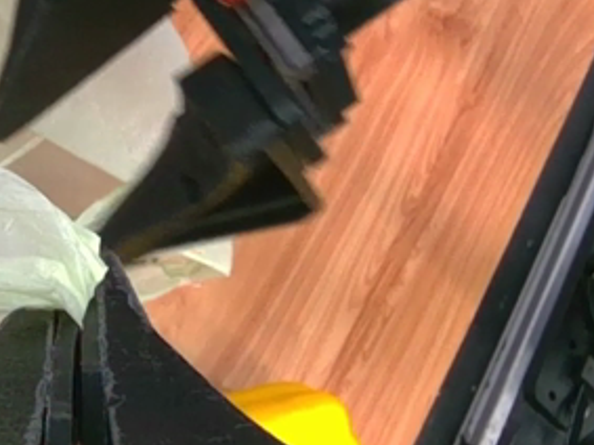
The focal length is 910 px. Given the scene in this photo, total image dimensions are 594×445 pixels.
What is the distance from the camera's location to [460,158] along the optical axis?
2.065 ft

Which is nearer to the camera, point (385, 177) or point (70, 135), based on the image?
point (70, 135)

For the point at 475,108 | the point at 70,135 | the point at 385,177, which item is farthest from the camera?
the point at 475,108

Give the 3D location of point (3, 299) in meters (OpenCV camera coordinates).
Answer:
(-0.041, 0.011, 0.124)

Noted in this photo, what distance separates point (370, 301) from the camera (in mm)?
559

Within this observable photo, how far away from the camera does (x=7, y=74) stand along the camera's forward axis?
0.862ft

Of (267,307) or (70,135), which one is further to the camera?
(267,307)

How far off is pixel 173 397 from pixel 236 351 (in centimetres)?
41.3

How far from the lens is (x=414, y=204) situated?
1.958 ft

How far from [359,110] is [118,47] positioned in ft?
1.037

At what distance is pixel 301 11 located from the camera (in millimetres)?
194

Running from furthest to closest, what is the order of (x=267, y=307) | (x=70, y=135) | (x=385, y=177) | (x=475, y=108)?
1. (x=475, y=108)
2. (x=385, y=177)
3. (x=267, y=307)
4. (x=70, y=135)

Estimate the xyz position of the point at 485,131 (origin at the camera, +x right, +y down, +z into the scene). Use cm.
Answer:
(12.2, -6.2, 65.0)

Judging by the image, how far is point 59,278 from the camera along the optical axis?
12.5 centimetres

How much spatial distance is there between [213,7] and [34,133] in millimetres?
176

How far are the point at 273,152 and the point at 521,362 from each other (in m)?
0.447

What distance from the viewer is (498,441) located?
59.0cm

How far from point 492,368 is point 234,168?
0.442 m

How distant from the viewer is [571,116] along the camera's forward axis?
27.95 inches

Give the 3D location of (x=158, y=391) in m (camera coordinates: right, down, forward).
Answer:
(-0.014, 0.017, 0.090)

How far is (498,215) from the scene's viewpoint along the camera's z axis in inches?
25.14

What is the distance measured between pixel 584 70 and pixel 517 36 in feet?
0.221
